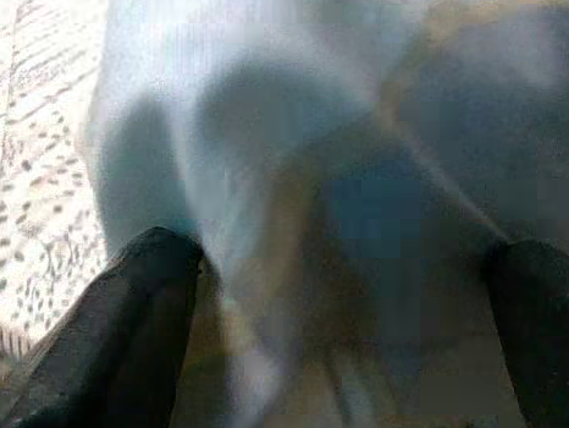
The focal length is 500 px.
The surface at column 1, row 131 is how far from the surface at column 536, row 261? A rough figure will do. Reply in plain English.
It's about 41 centimetres.
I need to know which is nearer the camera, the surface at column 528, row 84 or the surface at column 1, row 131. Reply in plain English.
Looks like the surface at column 528, row 84.
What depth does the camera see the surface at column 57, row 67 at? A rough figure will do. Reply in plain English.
Estimated at 48 centimetres.
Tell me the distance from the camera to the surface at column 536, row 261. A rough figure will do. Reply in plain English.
Its depth is about 9 centimetres.
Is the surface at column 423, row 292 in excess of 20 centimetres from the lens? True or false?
false
